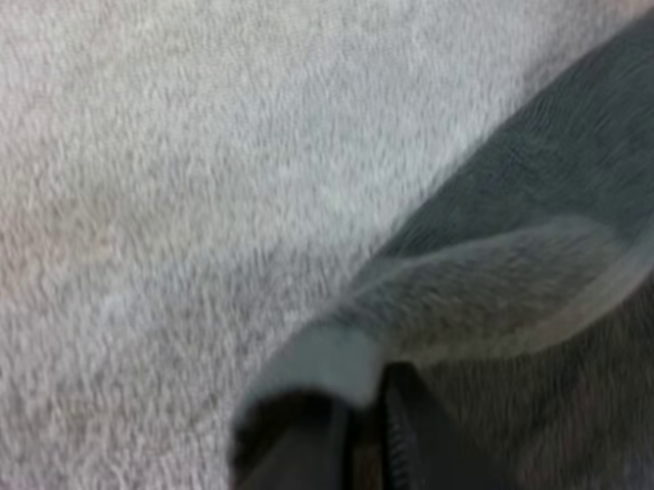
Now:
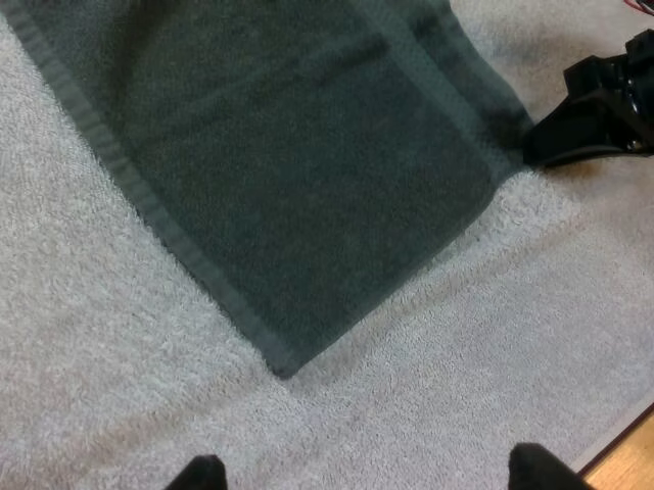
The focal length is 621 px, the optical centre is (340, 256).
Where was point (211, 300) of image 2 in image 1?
out of view
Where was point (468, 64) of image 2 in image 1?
out of view
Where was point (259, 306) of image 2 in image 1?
out of view
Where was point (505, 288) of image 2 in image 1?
out of view
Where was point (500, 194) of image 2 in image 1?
out of view
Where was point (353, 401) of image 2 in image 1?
out of view
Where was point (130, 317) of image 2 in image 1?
out of view
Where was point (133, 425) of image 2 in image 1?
out of view
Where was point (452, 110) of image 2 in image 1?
out of view
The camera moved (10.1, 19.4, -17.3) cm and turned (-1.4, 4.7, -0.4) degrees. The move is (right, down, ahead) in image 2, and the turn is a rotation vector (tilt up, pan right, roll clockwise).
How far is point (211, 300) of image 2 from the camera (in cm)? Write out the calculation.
Match in image 1: out of view, so can't triangulate
Depth by eye ≈ 34.2 cm
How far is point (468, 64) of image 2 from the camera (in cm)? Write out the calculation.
Match in image 1: out of view, so can't triangulate
Depth by eye ≈ 45.0 cm
